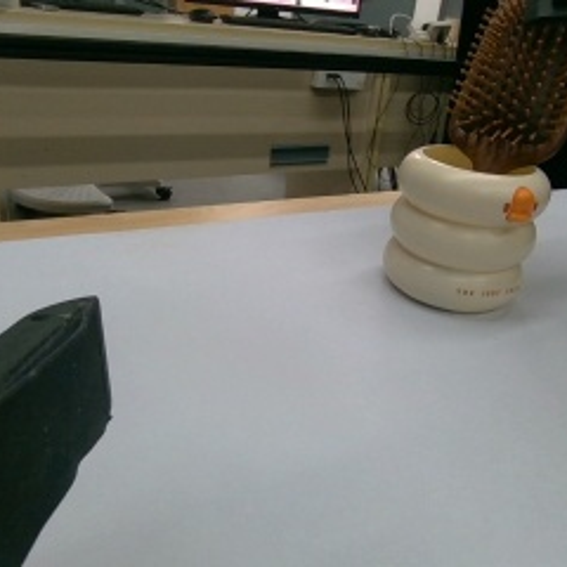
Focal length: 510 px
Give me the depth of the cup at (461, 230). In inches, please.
13.1 in
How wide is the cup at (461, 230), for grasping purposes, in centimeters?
9.8 cm
